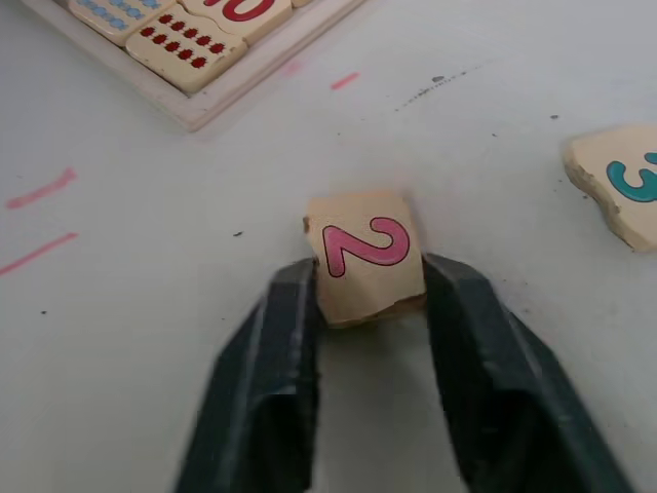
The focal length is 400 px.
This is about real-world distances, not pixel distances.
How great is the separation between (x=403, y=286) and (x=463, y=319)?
0.03 m

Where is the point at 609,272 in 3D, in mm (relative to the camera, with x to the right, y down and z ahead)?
(71, 7, 100)

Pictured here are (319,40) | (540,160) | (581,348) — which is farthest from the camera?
(319,40)

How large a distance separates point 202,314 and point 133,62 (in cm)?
9.7

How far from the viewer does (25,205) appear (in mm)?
116

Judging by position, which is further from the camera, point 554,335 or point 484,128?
point 484,128

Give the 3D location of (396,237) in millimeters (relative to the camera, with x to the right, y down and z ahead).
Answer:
(17, -2, 103)

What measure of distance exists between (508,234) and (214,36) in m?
0.12

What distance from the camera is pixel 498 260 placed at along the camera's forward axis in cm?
10.3

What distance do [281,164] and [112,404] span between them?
75 millimetres

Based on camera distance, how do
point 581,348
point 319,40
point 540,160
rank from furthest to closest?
point 319,40
point 540,160
point 581,348

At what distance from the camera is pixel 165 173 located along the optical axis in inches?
4.70

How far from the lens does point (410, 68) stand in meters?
0.14

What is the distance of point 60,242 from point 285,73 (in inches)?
3.45

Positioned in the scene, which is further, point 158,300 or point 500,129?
point 500,129

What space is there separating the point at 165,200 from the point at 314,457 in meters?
0.08

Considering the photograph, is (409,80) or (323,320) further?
(409,80)

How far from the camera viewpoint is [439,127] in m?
0.12

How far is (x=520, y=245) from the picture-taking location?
104mm

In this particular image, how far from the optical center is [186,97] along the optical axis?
130 mm

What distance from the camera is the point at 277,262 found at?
0.10m

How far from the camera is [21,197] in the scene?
117 mm

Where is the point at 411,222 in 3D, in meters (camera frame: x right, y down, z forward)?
(0.022, -0.006, 0.105)
